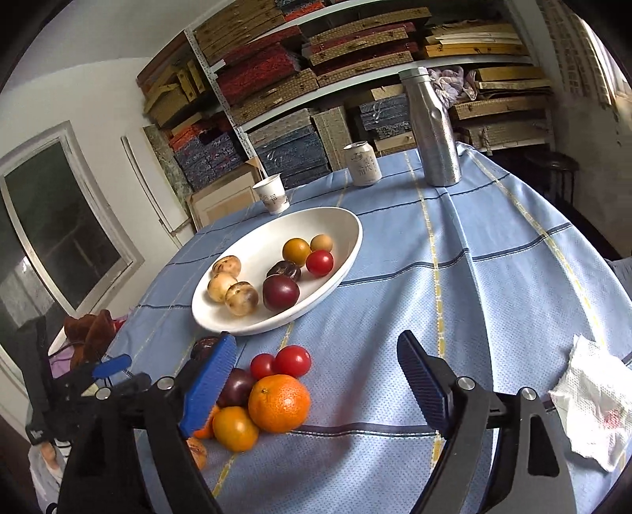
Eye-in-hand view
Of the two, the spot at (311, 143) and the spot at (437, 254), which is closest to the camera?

spot at (437, 254)

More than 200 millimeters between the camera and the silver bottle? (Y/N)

Y.

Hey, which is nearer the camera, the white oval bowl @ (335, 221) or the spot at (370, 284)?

spot at (370, 284)

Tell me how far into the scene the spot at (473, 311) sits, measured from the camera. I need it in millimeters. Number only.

168

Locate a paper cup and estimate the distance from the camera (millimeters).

(272, 194), 547 millimeters

